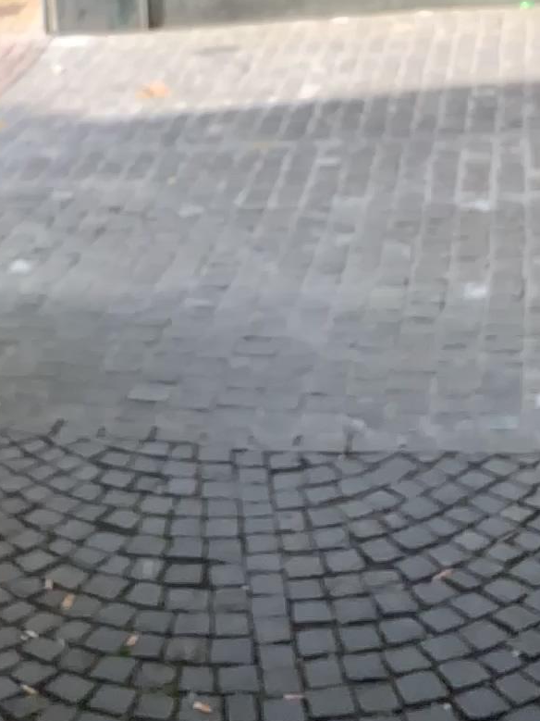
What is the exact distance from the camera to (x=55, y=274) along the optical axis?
4.80 m

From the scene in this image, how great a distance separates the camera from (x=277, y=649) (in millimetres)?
2825

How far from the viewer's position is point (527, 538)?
3165 mm

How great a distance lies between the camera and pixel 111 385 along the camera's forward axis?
13.1 ft

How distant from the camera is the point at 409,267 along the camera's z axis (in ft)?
15.7

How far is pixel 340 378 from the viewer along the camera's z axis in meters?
4.00

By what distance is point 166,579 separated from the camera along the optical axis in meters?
3.06
